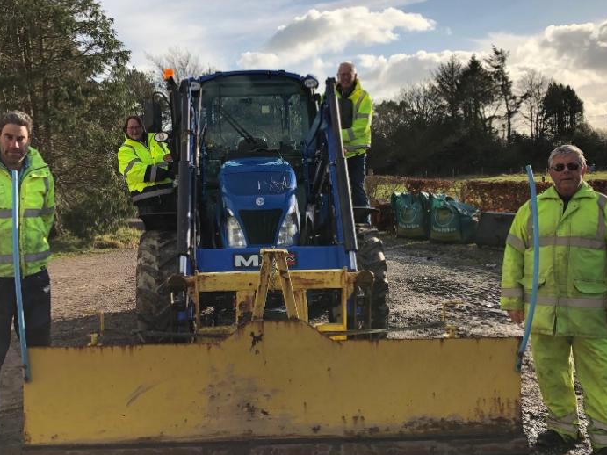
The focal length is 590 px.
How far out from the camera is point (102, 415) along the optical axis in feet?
9.78

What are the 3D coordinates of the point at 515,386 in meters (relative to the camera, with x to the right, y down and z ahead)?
(1.10, 0.82, 3.17)

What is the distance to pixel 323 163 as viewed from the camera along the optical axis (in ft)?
17.0

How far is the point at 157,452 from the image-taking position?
9.58 ft

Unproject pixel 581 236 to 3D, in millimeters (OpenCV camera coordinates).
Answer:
(1646, 54, 3629)

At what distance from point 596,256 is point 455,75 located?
58018 millimetres

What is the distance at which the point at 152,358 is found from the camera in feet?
9.93

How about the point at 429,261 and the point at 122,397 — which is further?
the point at 429,261

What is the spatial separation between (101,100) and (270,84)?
35.5 feet

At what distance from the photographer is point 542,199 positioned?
3.83m

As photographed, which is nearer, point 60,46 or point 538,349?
point 538,349

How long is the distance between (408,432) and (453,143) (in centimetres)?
5251

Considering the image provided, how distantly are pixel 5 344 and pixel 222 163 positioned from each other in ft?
8.57

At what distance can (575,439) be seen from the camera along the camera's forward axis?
3.76 m

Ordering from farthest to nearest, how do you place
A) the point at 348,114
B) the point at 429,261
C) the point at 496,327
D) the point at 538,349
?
the point at 429,261
the point at 496,327
the point at 348,114
the point at 538,349

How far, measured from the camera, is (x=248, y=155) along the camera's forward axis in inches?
217

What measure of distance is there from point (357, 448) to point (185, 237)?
1873 millimetres

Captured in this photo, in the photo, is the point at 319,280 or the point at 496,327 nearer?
the point at 319,280

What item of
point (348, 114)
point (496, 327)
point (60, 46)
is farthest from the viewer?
point (60, 46)

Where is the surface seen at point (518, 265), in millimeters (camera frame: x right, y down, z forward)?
(1357, 241, 3850)

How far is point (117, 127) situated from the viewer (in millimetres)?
15337

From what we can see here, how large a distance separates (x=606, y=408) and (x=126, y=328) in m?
4.79

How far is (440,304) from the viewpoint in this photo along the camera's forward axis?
7.68 meters
